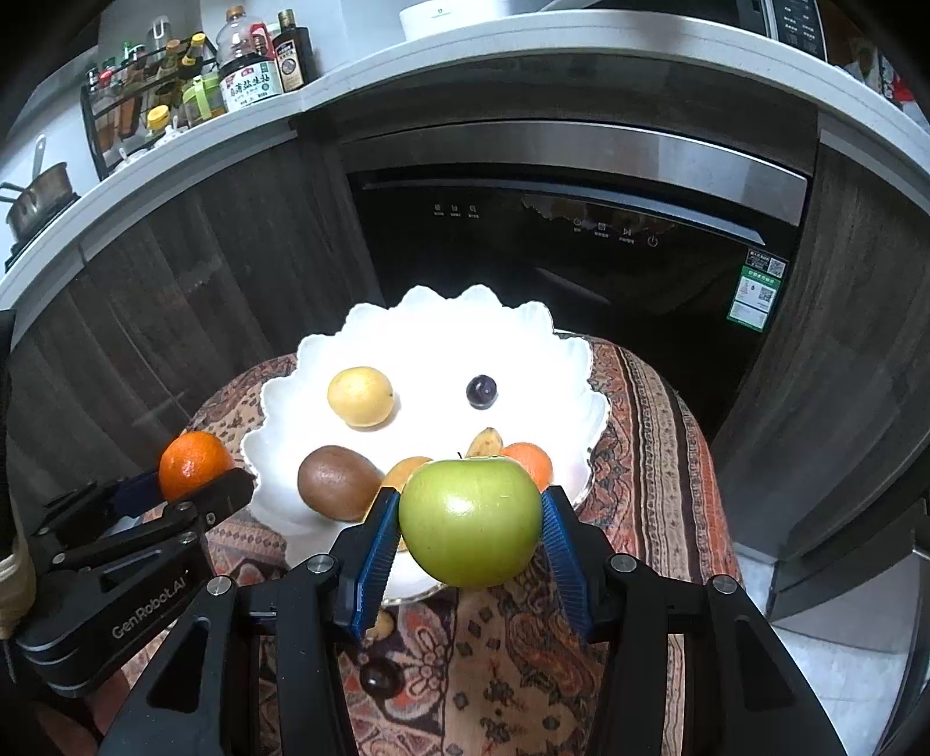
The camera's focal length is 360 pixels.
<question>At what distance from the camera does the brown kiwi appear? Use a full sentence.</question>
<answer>The distance from the camera to the brown kiwi comes out to 23.8 cm.</answer>
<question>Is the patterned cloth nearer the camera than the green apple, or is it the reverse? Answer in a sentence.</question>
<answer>In the depth comparison of the patterned cloth and the green apple, the closer one is the green apple.</answer>
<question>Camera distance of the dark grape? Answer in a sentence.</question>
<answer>The z-distance from the camera to the dark grape is 16.8 cm.</answer>
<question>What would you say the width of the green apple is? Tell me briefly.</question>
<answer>The estimated width of the green apple is 4.3 cm.</answer>
